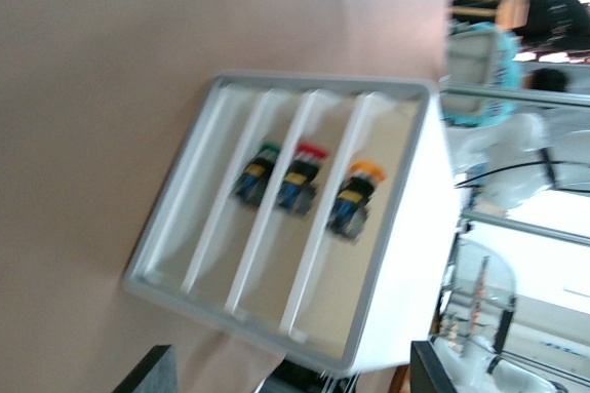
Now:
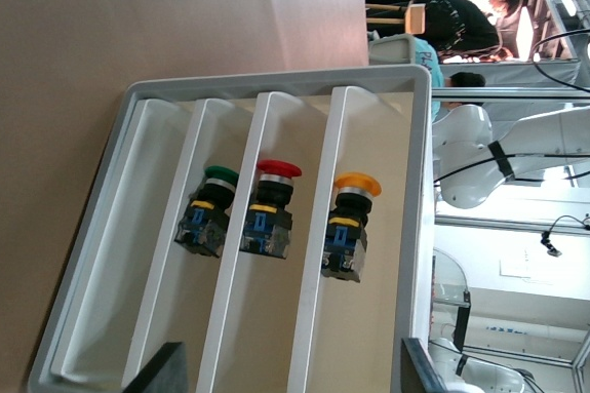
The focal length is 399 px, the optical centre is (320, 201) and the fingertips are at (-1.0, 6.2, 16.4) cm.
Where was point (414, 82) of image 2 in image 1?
[420, 96]
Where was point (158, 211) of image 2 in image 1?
[221, 172]
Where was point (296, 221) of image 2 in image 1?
[318, 192]
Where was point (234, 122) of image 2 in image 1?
[289, 109]
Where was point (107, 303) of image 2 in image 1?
[179, 233]
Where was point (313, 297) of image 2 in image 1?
[314, 248]
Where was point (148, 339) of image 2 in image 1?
[202, 260]
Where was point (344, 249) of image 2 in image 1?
[344, 218]
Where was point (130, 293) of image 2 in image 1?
[196, 230]
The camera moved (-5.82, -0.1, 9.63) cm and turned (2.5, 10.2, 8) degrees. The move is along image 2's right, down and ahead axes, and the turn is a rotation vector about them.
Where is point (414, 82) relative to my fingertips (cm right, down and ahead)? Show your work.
Match in image 1: (420, 96)
Lens distortion: small
Without the rotation = (420, 96) rotated by (-2.5, -10.2, -8) degrees = (333, 109)
Disparity in x = 333 - 414 = -81 px
Pixels from centre = 333 - 320 = 13 px
Depth = (focal length · move right - pixels from centre · move ahead) / disparity = (399 · (-5.82) - 13 · 9.63) / (-81) = (-2322.18 - 125.19) / (-81) = -2447.37 / (-81) = 30.2 cm
Right of the camera = (x - centre x) · depth / focal length = (414 - 320) · 30.2 / 399 = 7.1 cm
Down from the camera = (y - centre y) · depth / focal length = (82 - 201) · 30.2 / 399 = -9.0 cm
Offset = (right, down, depth) - fingertips = (7.1, -9.0, 30.2) - (-1.0, 6.2, 16.4) = (8.1, -15.2, 13.8) cm
Is that point where the fingertips would close? no
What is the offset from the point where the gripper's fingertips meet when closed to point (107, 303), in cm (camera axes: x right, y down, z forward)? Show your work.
Match in image 1: (179, 233)
Lens distortion: small
Without the rotation = (179, 233) rotated by (-2.5, -10.2, -8) degrees = (100, 280)
Disparity in y = 280 - 303 = -23 px
Pixels from centre = 280 - 201 = 79 px
Depth = (focal length · move down - pixels from centre · move ahead) / disparity = (399 · (-0.1) - 79 · 9.63) / (-23) = (-39.9 - 760.77) / (-23) = -800.67 / (-23) = 34.8 cm
Right of the camera ≈ -18.8 cm
Down from the camera ≈ 9.0 cm
Offset = (right, down, depth) - fingertips = (-18.8, 9.0, 34.8) - (-1.0, 6.2, 16.4) = (-17.8, 2.8, 18.4) cm
Is that point where the fingertips would close? no
